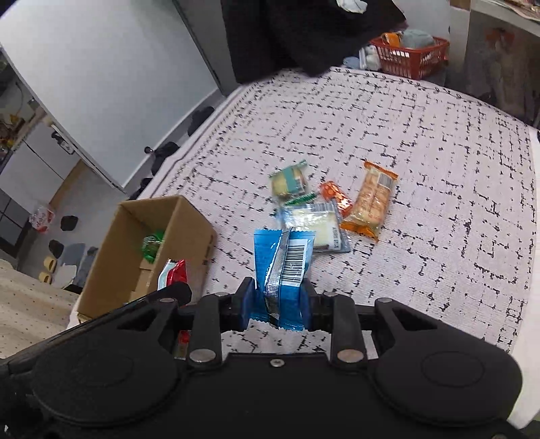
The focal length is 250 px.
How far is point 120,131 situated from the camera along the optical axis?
44.32 inches

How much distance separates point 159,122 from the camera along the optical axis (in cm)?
130.1

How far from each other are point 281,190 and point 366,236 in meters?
0.135

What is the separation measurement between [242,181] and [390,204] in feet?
0.775

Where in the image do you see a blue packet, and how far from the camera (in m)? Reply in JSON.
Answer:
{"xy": [284, 270], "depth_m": 0.136}

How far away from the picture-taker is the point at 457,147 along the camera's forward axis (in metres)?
0.301

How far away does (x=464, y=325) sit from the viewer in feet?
0.657

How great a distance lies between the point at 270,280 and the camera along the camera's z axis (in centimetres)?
13.3

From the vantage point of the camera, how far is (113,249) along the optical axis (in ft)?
1.128

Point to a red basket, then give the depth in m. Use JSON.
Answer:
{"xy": [410, 57], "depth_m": 0.388}

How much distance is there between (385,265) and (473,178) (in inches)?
7.44

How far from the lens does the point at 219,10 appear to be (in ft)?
3.065

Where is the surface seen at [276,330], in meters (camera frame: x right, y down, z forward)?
(0.000, 0.124, 0.273)

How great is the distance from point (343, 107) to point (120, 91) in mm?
1231

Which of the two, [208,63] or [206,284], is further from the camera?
[208,63]

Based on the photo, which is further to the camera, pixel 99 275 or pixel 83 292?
pixel 99 275

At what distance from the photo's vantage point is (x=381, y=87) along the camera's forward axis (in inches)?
16.53

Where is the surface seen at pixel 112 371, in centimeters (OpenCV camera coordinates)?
(-3.9, 3.5, 4.2)

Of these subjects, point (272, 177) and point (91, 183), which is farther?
point (91, 183)
